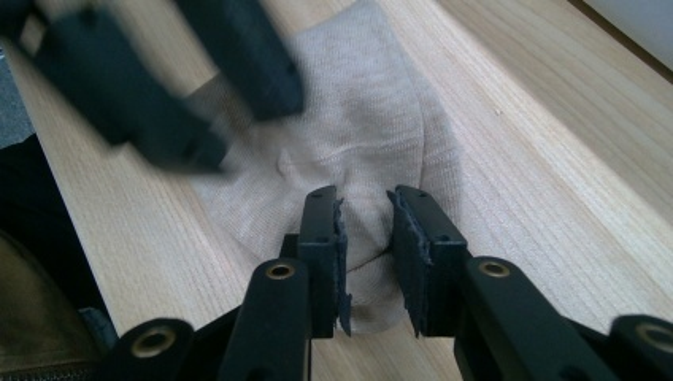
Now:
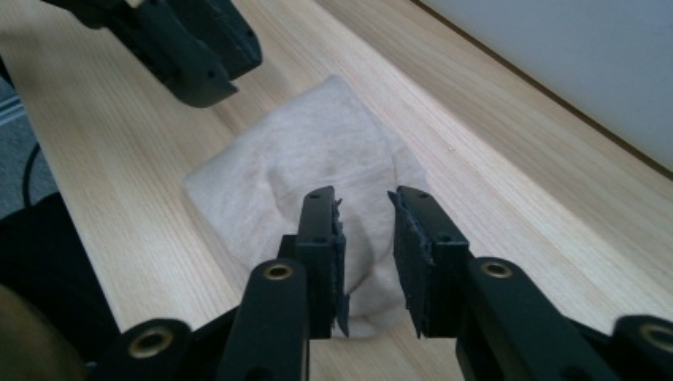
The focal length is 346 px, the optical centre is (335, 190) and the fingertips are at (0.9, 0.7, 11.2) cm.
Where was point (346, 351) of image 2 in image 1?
[357, 345]
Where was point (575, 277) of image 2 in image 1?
[639, 279]
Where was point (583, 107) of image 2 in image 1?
out of view
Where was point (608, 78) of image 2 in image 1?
out of view
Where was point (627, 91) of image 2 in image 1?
out of view
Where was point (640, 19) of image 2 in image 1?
out of view
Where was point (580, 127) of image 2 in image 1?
[666, 92]
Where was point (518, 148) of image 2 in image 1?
[582, 115]
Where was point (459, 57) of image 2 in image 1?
out of view
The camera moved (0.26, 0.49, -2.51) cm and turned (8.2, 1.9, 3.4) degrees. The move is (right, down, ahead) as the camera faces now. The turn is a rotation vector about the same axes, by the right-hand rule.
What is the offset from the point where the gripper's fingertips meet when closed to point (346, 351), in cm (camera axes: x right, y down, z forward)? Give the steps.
In image 1: (357, 345)
Lens distortion: small
With the camera's turn undone = (357, 345) rotated by (-8.2, -1.9, -3.4) degrees = (358, 407)
Disparity in y = 407 - 351 = 56 px
Pixels from centre = 407 - 190 = 217 px
Depth = (focal length * move down - pixels from centre * move ahead) / disparity = (346 * 0.49 - 217 * (-2.51)) / 56 = (169.54 - (-544.67)) / 56 = 714.21 / 56 = 12.8 cm
Right of the camera = (x - centre x) * depth / focal length = (346 - 335) * 12.8 / 346 = 0.4 cm
Down from the camera = (y - centre y) * depth / focal length = (351 - 190) * 12.8 / 346 = 6.0 cm
From the fingertips = (right, down, depth) - fingertips = (0.4, 6.0, 12.8) - (0.9, 0.7, 11.2) = (-0.5, 5.3, 1.6) cm
Is that point where the fingertips would close? no
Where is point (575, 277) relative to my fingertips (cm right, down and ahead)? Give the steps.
In image 1: (639, 279)
Lens distortion: small
With the camera's turn undone = (639, 279) rotated by (-8.2, -1.9, -3.4) degrees = (638, 312)
Disparity in x = 638 - 575 = 63 px
Pixels from centre = 638 - 335 = 303 px
Depth = (focal length * move right - pixels from centre * move ahead) / disparity = (346 * 0.26 - 303 * (-2.51)) / 63 = (89.96 - (-760.53)) / 63 = 850.49 / 63 = 13.5 cm
Right of the camera = (x - centre x) * depth / focal length = (575 - 335) * 13.5 / 346 = 9.4 cm
Down from the camera = (y - centre y) * depth / focal length = (277 - 190) * 13.5 / 346 = 3.4 cm
From the fingertips = (right, down, depth) - fingertips = (9.4, 3.4, 13.5) - (0.9, 0.7, 11.2) = (8.5, 2.7, 2.3) cm
Is that point where the fingertips would close? no
